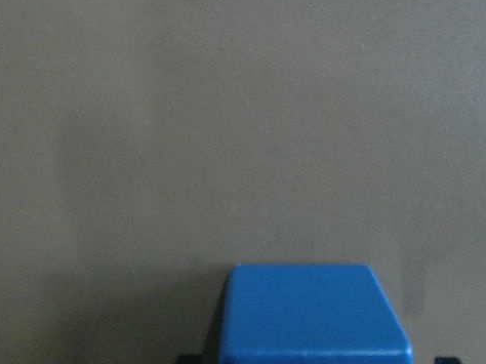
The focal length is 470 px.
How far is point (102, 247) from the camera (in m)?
0.17
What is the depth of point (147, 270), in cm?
16.8
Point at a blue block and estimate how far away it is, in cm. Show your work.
Location: (288, 313)
Edges: (224, 314), (394, 314)
Apparent size = 394 − 224 = 170 px
Real size ≈ 4.9 cm
Depth = focal length × real size / apparent size = 470 × 4.9 / 170 = 13.5 cm
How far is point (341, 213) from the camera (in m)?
0.17
